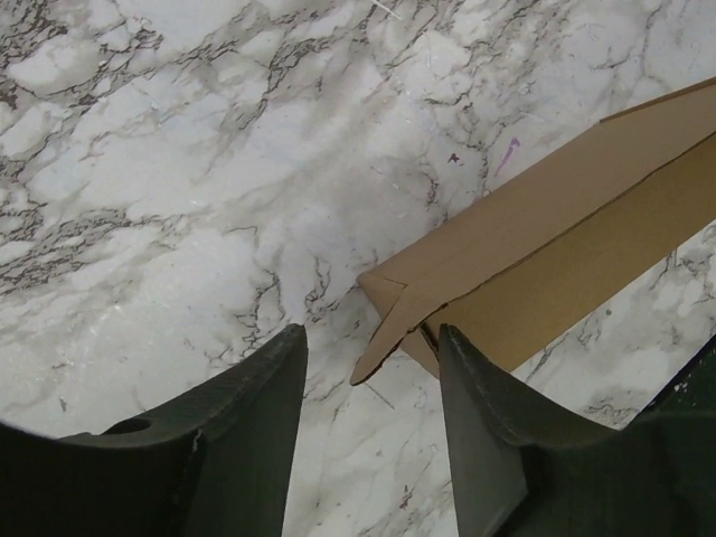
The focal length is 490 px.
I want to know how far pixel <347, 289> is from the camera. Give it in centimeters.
26.9 cm.
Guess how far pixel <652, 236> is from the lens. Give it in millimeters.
194 mm.
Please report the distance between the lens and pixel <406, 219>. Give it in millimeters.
272 mm.
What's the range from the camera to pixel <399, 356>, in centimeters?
27.5 cm.
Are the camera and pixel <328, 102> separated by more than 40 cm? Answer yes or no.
No.
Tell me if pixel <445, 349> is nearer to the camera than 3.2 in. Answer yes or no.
No.
